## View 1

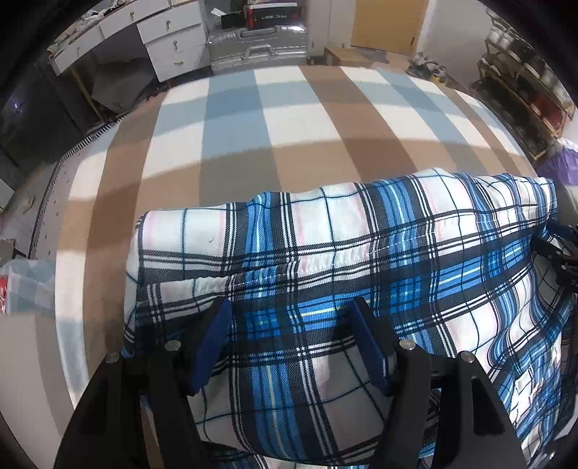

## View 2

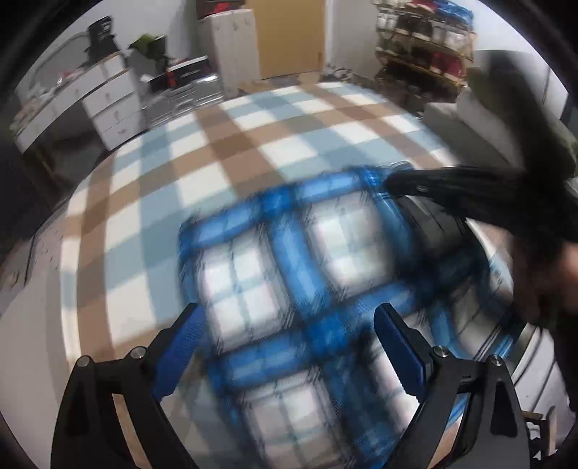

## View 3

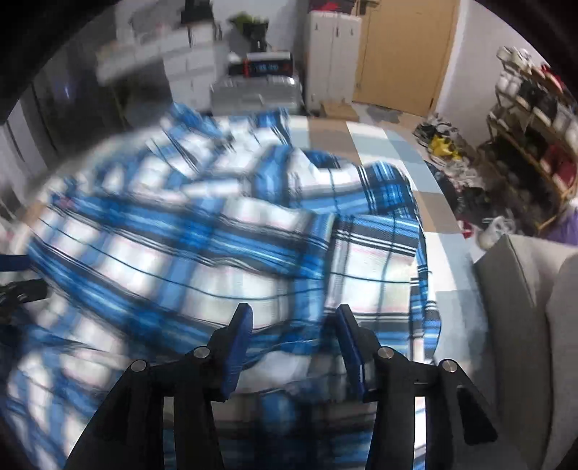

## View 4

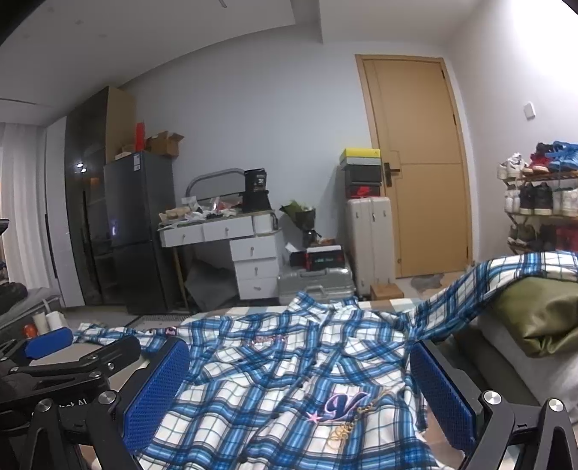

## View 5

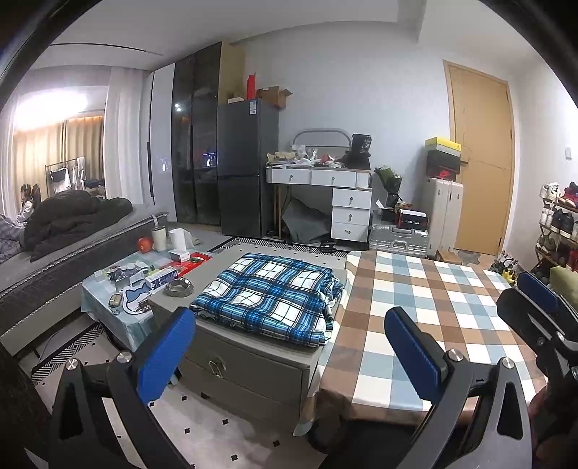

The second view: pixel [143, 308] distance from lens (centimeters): 17.9
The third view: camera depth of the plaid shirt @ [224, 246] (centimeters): 14.2
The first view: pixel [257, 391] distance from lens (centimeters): 9.8
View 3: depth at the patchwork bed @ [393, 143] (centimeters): 27.9
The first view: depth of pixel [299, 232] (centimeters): 12.1
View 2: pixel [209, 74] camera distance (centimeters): 93.3
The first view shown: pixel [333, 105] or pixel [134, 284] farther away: pixel [333, 105]
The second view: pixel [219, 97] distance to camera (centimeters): 105.3
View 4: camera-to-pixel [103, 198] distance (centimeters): 202.1
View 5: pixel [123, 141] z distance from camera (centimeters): 200.7
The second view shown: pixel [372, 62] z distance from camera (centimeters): 130.9
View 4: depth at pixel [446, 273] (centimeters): 202.1
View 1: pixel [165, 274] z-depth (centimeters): 11.3
